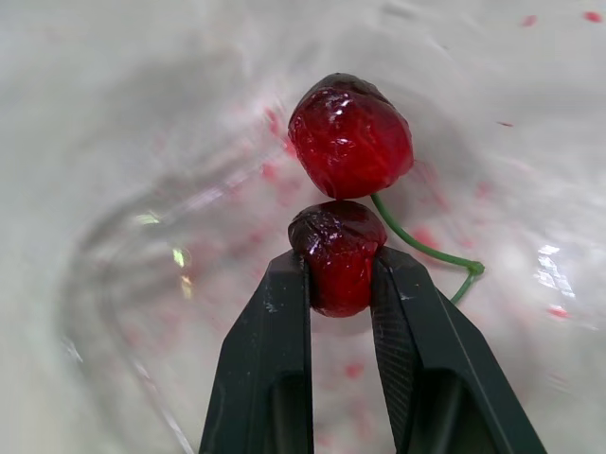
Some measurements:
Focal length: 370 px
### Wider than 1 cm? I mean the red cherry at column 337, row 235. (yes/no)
Yes

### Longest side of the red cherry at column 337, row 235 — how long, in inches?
Approximately 1.1 in

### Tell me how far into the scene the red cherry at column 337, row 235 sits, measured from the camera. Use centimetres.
Approximately 8.7 cm

